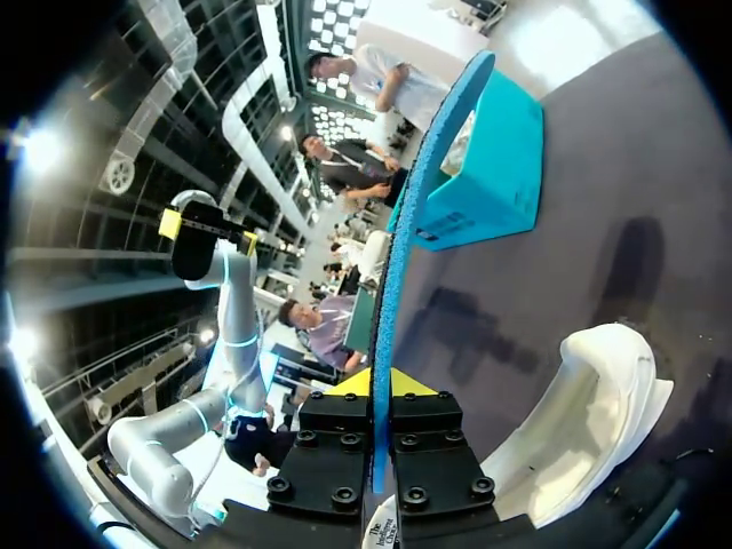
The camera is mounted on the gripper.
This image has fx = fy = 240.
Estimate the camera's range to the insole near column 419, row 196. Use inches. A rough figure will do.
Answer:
3
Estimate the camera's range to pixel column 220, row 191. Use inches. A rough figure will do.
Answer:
175
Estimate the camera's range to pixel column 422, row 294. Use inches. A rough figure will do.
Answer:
24
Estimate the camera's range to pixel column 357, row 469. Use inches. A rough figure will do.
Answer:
2
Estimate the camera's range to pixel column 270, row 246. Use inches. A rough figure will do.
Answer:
273
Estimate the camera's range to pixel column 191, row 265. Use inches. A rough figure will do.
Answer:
10
